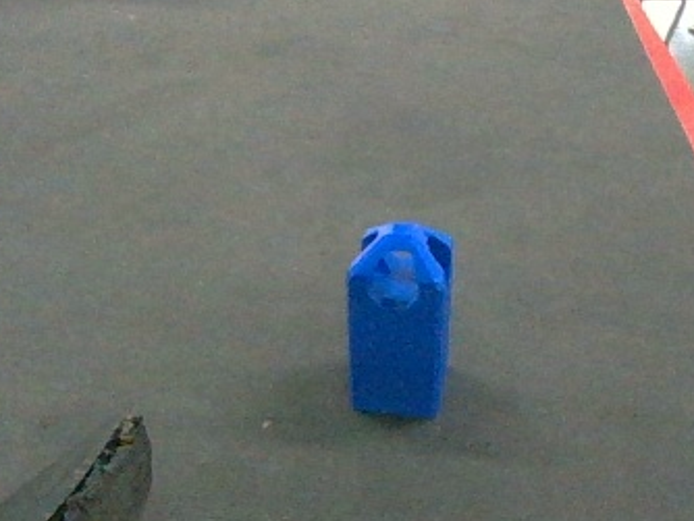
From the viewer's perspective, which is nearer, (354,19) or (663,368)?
(663,368)

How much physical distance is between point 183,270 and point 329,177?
17.1 cm

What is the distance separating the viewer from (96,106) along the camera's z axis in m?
0.813

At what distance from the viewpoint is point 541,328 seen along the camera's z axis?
0.481 m

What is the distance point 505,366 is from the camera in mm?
450

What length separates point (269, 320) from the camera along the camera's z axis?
1.622 feet

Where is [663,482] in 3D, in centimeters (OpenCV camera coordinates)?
(14.5, 10.2, 37.4)

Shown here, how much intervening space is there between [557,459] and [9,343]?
304mm

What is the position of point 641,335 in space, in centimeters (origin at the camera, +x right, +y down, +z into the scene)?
(17.1, 4.4, 47.5)

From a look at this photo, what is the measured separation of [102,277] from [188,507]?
0.213m

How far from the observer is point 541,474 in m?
0.380

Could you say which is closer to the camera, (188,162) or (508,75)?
(188,162)

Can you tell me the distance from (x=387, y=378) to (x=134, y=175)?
1.169 ft

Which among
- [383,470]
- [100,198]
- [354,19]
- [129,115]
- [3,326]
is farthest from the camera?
[354,19]

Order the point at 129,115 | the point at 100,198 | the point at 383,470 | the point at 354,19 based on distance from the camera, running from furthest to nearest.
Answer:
the point at 354,19 → the point at 129,115 → the point at 100,198 → the point at 383,470

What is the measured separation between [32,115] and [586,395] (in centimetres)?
59.3

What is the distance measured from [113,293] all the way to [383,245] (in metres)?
0.217

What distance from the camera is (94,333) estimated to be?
19.17 inches

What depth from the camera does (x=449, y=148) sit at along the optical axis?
0.725 m

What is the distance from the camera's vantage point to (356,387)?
41.1 cm

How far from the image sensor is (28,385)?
448 millimetres

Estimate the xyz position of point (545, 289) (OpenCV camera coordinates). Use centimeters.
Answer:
(12.5, 1.8, 51.9)

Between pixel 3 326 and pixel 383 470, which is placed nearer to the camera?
pixel 383 470
